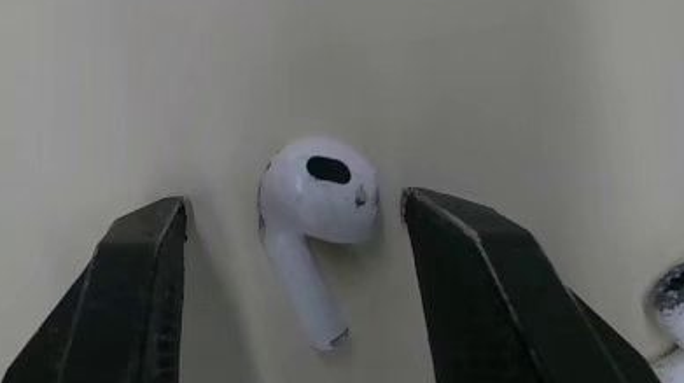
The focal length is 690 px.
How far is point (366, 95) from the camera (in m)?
0.102
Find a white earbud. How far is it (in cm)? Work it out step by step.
Position in the image: (314, 221)
Endpoints: (318, 137), (318, 348)
Apparent size = 348 - 137 = 211 px
True size ≈ 3.1 cm
Distance = focal length × true size / apparent size = 690 × 3.1 / 211 = 10.1 cm
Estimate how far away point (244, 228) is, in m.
0.102
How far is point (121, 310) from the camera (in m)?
0.069
